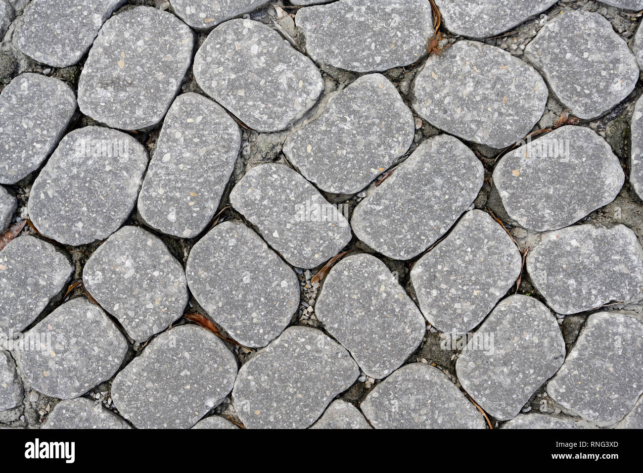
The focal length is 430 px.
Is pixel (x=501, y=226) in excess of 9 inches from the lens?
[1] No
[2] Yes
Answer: 2
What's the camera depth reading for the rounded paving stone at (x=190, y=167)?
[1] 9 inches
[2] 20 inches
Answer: 2
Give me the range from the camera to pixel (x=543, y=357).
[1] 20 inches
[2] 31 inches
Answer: 1
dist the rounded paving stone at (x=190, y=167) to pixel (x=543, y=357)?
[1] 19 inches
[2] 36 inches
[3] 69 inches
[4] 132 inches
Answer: 1
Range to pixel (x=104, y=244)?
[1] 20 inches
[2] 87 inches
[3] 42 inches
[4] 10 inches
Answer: 1
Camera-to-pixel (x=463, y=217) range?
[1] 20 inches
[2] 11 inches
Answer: 1
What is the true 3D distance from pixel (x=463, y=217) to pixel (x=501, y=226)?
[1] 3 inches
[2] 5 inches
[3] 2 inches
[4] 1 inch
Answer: 3
